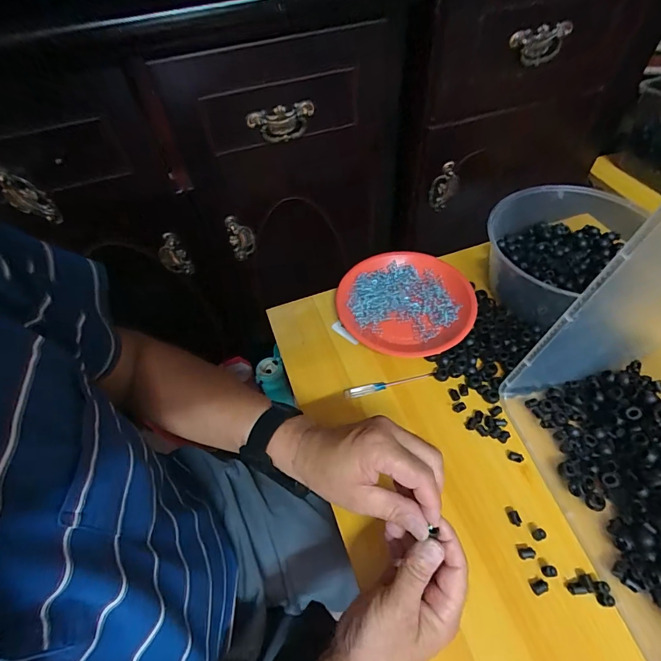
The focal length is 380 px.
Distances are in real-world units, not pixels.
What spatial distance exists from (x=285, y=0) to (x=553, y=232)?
480 mm

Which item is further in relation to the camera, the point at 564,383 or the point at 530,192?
the point at 530,192

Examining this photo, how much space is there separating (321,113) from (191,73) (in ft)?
0.548

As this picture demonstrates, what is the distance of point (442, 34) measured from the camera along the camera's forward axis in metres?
0.474

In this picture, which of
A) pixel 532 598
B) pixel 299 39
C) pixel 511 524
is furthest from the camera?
pixel 299 39

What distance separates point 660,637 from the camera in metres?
0.329

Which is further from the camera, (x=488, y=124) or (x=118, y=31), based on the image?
(x=488, y=124)

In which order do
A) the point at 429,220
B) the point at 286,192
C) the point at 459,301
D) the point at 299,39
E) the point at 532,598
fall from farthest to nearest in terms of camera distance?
1. the point at 429,220
2. the point at 286,192
3. the point at 459,301
4. the point at 299,39
5. the point at 532,598

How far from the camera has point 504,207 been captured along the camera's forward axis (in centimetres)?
56.0

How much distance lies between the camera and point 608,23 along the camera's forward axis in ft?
1.631

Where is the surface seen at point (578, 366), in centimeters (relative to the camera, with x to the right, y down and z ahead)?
(29.1, 4.2, 44.6)

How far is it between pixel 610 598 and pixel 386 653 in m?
0.224

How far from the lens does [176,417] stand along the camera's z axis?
38.3 centimetres

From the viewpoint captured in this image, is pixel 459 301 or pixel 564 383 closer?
pixel 564 383

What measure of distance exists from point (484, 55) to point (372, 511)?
566 mm

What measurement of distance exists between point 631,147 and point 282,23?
2.078 feet

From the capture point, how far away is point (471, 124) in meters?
0.572

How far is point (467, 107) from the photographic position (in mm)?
561

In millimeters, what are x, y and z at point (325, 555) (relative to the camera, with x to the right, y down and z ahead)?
(-6, 278, 470)

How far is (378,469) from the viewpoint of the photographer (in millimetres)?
300

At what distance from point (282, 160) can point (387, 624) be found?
57.1 cm

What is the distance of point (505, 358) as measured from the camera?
1.642ft

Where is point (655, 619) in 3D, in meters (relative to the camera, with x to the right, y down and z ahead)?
(0.286, 0.255, 0.335)
